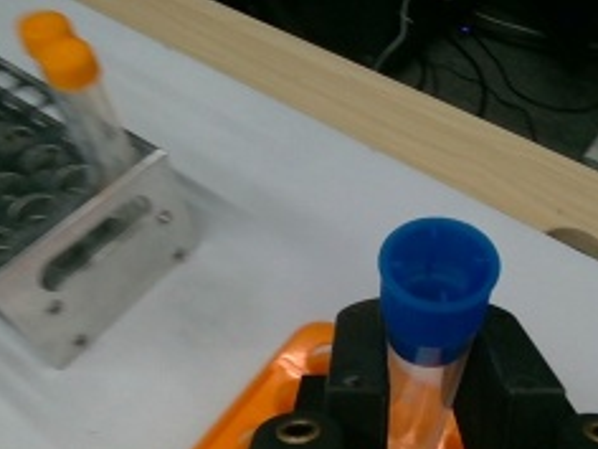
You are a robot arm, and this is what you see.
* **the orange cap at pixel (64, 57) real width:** 20 millimetres.
